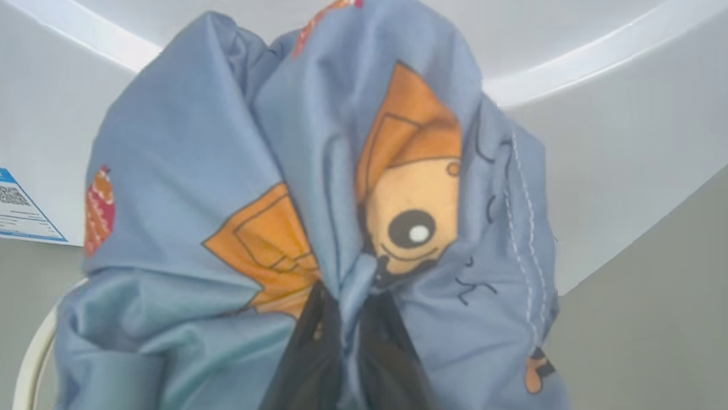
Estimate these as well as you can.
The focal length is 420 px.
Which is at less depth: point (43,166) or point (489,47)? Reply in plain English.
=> Comparing how far point (43,166) and point (489,47) are from the camera, the nearer is point (489,47).
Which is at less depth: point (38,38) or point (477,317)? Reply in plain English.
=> Comparing how far point (38,38) and point (477,317) are from the camera, the nearer is point (477,317).
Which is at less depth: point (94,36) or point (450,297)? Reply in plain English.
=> Comparing how far point (94,36) and point (450,297) are from the camera, the nearer is point (450,297).
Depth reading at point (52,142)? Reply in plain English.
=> Relative to the camera, point (52,142) sits at a depth of 27.9 cm.
